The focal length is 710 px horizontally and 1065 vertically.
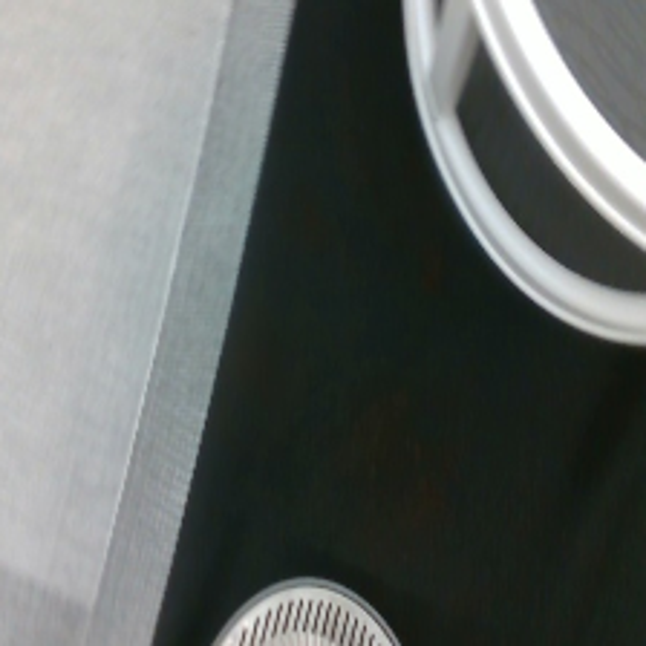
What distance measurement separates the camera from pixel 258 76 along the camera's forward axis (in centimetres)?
48.7

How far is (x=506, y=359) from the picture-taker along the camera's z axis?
47.2 cm

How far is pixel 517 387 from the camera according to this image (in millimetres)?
470

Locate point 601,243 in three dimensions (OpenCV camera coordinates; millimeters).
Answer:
(172, -34, 459)

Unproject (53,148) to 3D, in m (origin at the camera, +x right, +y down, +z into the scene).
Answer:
(-0.189, -0.079, 0.483)

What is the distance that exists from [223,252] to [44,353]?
125 millimetres

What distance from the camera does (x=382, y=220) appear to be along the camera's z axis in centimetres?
47.9

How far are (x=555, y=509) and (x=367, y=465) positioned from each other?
12.3cm

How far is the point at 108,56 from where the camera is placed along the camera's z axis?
488mm

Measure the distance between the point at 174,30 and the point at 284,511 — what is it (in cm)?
23.1

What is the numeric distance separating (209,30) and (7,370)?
7.99 inches

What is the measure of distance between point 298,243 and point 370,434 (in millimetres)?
98

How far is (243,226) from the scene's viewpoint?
0.479 metres

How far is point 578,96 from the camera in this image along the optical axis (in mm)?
307

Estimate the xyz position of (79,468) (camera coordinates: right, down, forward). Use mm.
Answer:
(-166, 63, 467)

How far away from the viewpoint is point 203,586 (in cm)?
46.0

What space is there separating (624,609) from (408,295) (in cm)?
19.3

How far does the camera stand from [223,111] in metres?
0.485
